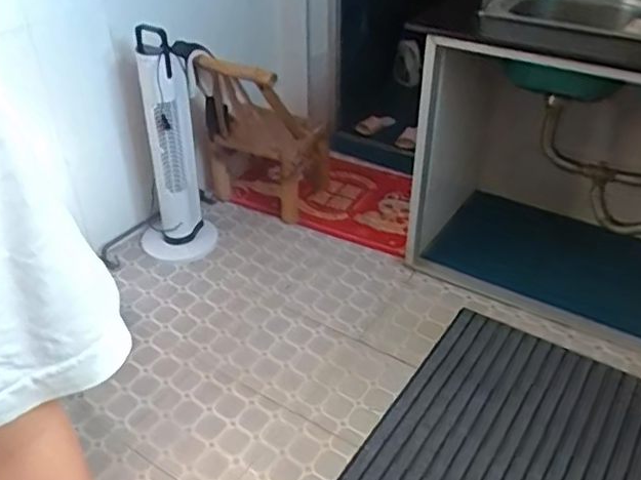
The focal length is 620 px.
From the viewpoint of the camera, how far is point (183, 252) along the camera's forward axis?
6.350 ft

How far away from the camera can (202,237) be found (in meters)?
2.01

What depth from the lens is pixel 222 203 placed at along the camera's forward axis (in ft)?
7.07

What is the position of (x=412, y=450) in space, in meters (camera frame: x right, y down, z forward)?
(0.215, 0.490, 1.434)

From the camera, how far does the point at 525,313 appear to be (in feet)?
5.90

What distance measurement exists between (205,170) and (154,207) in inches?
9.77

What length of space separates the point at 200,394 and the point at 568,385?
95.5cm

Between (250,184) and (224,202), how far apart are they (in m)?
0.11

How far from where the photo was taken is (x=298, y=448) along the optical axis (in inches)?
56.39

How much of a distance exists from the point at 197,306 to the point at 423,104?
85.3 centimetres

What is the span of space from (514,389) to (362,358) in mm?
396

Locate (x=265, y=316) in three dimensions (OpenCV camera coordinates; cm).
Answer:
(-16.0, 22.1, 177.7)

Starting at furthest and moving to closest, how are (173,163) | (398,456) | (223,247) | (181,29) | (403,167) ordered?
(403,167)
(223,247)
(173,163)
(181,29)
(398,456)

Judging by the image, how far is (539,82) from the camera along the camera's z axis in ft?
5.21

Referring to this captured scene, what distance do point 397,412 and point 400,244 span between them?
2.122 feet

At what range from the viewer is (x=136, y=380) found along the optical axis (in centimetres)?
156.7

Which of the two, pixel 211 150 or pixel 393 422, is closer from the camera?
pixel 393 422

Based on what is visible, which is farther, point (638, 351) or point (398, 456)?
point (638, 351)

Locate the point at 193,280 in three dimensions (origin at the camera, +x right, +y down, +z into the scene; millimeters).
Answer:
(-385, 122, 1855)

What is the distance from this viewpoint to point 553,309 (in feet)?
5.91

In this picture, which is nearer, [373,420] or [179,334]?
[373,420]

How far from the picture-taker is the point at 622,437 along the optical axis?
1496 millimetres

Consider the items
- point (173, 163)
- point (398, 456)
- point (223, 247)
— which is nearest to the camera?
point (398, 456)
